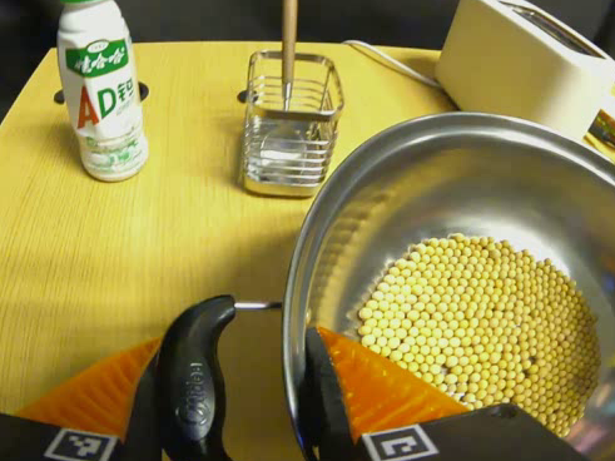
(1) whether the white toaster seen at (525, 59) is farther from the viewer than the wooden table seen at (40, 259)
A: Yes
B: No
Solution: A
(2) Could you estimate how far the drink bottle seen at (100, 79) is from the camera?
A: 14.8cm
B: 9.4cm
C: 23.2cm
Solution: C
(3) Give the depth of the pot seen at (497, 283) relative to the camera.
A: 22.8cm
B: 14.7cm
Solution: A
